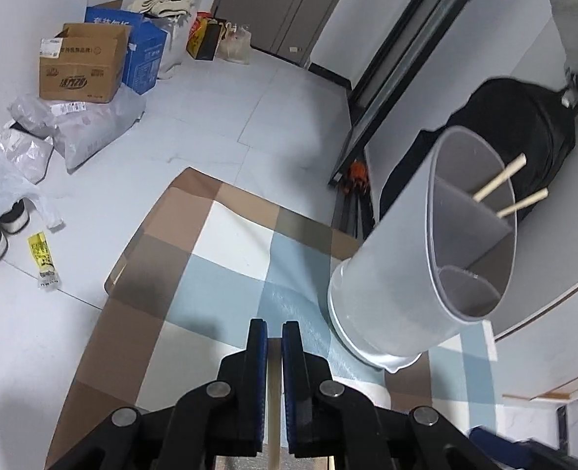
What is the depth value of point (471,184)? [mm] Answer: 209
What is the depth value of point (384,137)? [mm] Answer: 1193
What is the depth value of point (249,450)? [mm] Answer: 58
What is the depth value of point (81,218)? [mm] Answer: 628
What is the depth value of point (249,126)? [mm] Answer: 1202
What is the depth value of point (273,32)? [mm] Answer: 1949
